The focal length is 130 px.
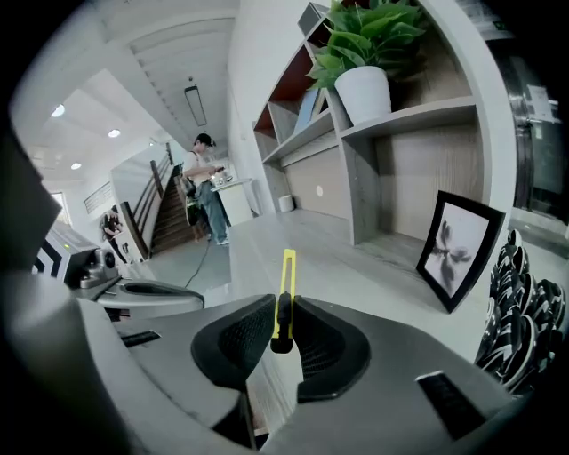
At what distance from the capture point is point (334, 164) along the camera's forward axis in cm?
45.2

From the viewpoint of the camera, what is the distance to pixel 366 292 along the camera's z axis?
0.195 meters

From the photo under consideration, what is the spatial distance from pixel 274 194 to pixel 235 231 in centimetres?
33.8

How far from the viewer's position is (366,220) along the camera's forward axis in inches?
12.88

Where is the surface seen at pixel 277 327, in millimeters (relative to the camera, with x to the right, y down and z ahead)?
(-5, 85, 98)

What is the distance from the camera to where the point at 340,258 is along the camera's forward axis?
30.2 centimetres

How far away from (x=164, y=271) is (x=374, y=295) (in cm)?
231.6

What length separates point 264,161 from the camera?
2.373 ft

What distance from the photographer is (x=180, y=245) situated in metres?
2.328

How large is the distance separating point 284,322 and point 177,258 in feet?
7.979

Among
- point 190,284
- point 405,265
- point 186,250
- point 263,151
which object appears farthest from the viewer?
point 186,250

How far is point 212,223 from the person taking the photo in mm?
1746

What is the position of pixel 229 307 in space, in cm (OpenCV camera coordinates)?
(-3.5, 5.1, 7.5)

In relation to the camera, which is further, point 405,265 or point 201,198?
point 201,198

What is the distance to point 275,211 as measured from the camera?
2.932ft

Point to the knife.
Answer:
(286, 276)

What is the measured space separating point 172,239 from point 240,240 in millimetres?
2959

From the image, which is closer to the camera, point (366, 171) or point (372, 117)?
point (372, 117)
